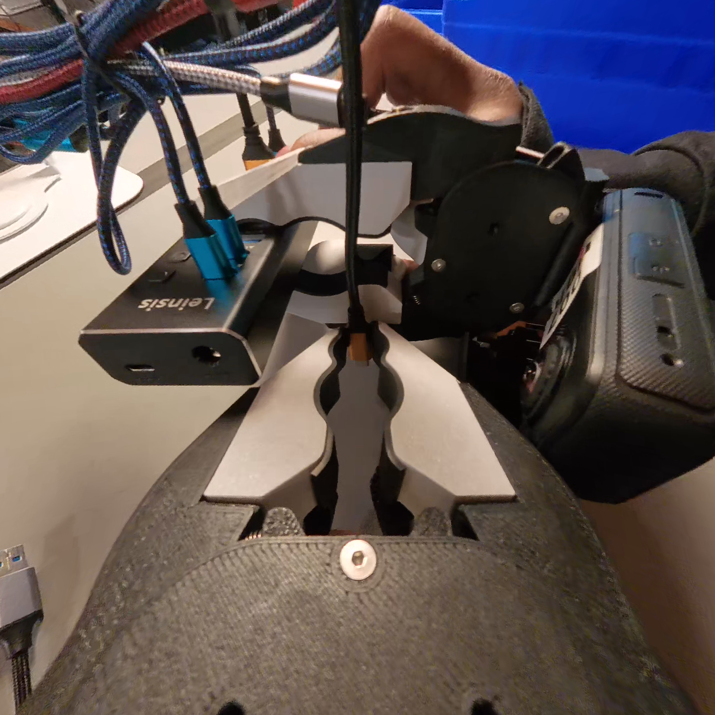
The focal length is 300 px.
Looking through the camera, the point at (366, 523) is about 148 mm away.
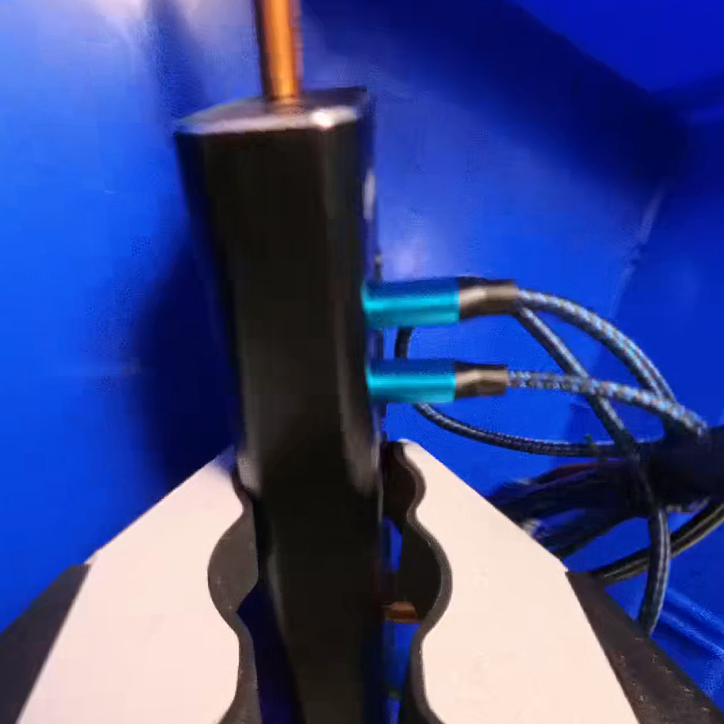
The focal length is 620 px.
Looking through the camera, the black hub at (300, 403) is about 99 mm away.
